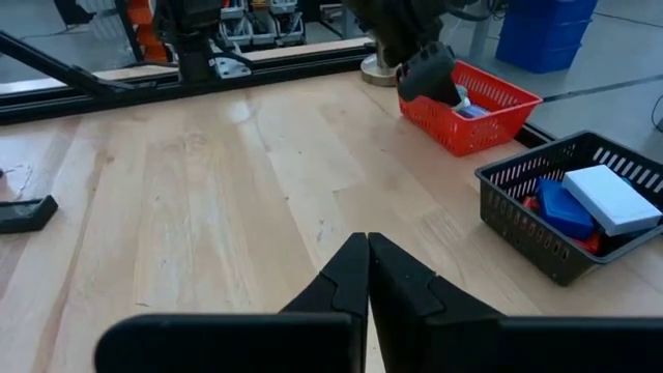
Please compare point (599, 192) and point (558, 59) and say which is nearer to the camera. Point (599, 192)
camera to point (18, 317) distance pls
Use centimetres. No need to be exact. Around 24 cm
What is the distance between point (586, 355) and point (586, 24), measured point to point? Use centimetres. No need to be exact. Around 348 cm
Which would the camera see as farther away: point (586, 355) or point (365, 202)? Point (365, 202)
Could you work out the distance between point (599, 192) and point (365, 202)? Use centimetres. No need to be exact. Around 20 cm
Does point (586, 24) sit beyond the 100 cm mark from the camera? Yes
What depth would a depth sensor at the camera report for point (168, 191)? Use centimetres. No need to be exact. Around 36 cm
